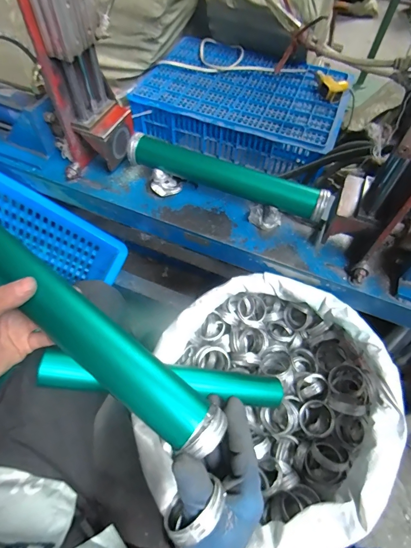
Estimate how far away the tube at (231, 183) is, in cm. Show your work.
Opposite edges: (128, 147), (330, 209)
Real span ≈ 37.2 cm
Apparent span = sqrt((330 - 128)^2 + (209 - 147)^2) = 211 px
Focal length ≈ 330 px
Depth = focal length * real span / apparent span = 330 * 37.2 / 211 = 58.2 cm
